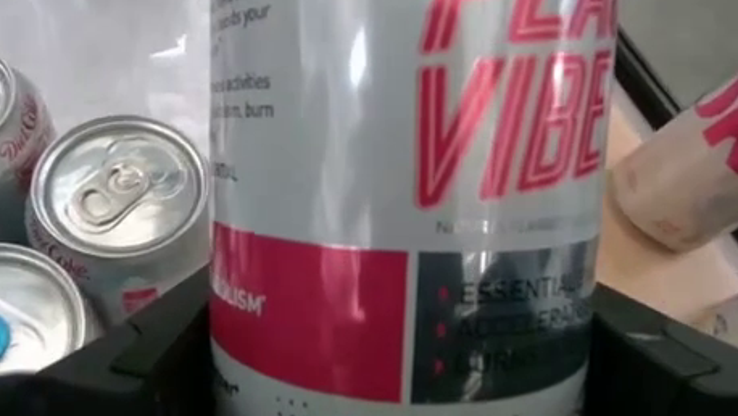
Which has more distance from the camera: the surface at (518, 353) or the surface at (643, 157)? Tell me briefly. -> Looks like the surface at (643, 157).
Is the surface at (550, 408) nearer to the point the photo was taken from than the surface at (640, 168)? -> yes
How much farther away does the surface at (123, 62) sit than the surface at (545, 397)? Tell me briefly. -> About 10.4 inches.
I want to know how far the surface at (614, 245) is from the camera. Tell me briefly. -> Somewhere near 12.4 inches.
